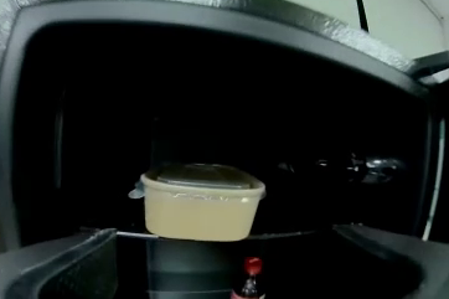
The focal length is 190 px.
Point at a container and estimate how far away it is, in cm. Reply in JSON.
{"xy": [204, 202], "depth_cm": 13.6}
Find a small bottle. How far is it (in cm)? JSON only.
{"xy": [247, 288], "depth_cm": 26.3}
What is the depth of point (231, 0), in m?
0.084
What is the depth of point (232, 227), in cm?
13.8
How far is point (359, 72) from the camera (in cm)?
10.4
